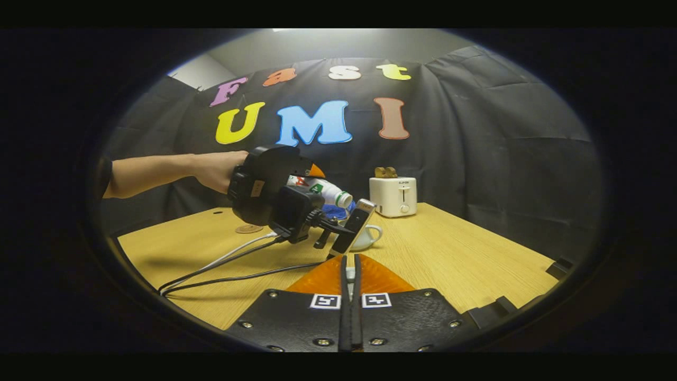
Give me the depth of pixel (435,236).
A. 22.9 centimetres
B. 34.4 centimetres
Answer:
B
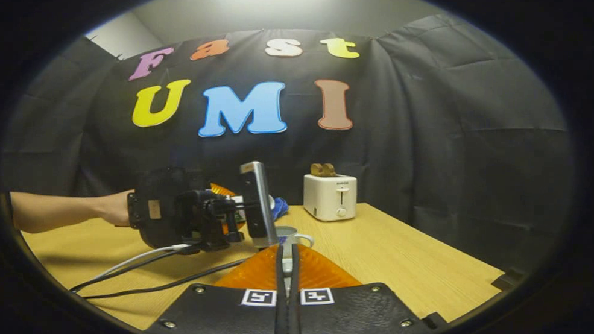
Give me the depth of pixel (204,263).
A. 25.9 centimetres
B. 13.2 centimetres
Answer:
A
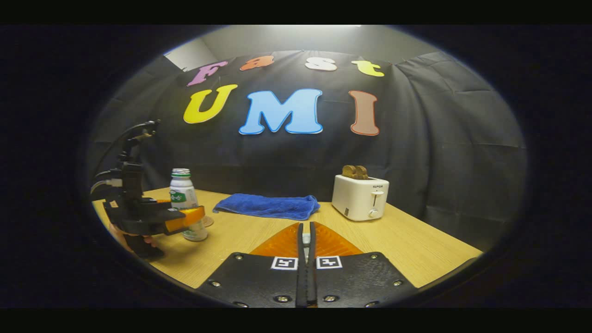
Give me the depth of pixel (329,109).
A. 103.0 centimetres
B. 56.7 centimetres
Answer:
B
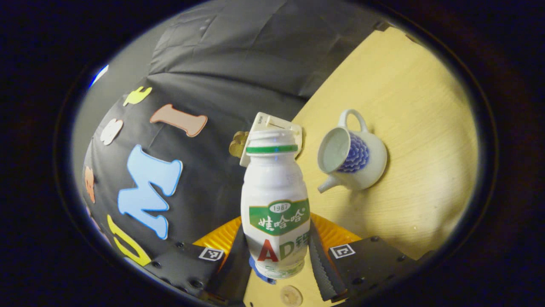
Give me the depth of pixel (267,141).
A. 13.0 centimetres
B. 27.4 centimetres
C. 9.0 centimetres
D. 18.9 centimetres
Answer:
C
